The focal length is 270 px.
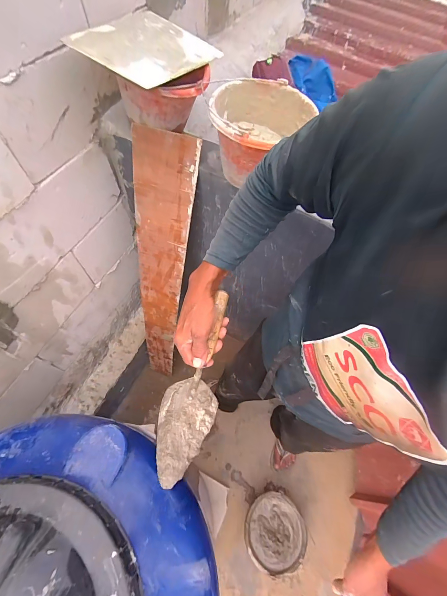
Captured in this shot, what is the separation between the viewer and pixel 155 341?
4.071 feet

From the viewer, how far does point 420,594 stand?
74.8 centimetres

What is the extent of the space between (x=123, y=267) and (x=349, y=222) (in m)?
1.008

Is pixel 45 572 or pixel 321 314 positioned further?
pixel 45 572

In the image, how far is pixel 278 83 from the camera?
2.036ft

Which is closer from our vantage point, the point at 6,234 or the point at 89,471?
the point at 89,471

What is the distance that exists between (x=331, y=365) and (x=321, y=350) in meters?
0.022

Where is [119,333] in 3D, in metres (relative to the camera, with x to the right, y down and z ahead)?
(-0.484, 0.164, 1.270)

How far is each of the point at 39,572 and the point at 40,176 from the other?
74.5 centimetres

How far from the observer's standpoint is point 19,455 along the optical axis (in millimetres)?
515

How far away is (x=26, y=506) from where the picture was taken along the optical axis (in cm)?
43.2

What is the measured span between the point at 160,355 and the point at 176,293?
1.452ft

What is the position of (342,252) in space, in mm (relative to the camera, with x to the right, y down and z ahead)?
(109, -42, 251)

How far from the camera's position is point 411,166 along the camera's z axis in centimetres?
17.4

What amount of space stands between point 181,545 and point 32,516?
0.249 meters

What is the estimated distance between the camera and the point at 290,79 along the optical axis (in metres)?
0.884

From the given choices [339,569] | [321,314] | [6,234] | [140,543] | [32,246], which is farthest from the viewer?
[339,569]

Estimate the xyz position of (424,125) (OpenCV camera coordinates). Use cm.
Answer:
(12.0, -10.3, 16.2)

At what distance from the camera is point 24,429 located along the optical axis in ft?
1.841

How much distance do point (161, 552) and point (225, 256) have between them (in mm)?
507

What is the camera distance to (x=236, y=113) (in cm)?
66.6

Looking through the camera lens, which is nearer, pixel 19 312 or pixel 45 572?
pixel 45 572

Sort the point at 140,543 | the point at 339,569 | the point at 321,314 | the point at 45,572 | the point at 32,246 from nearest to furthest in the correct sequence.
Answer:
the point at 321,314
the point at 45,572
the point at 140,543
the point at 32,246
the point at 339,569
